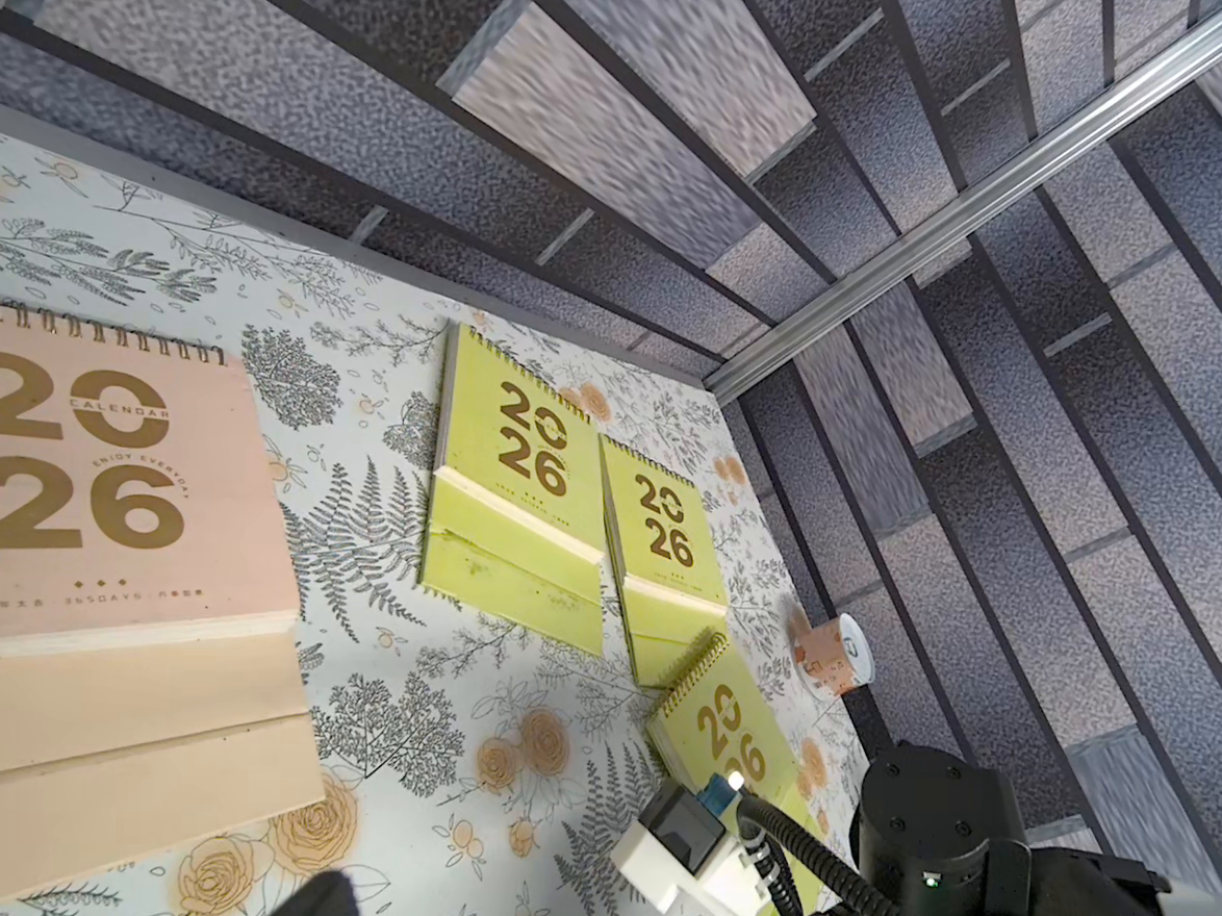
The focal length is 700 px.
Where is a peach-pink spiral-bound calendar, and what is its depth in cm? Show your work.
Position in the image: (40, 700)
Edge pixels: (47, 313), (47, 883)
Size in pixels = 883 − 313 = 570 px
Real size ≈ 21.0 cm
Depth = focal length × real size ÷ size in pixels = 700 × 21.0 ÷ 570 = 25.8 cm
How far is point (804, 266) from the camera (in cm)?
85.0
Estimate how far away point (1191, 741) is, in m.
0.724
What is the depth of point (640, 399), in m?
0.758
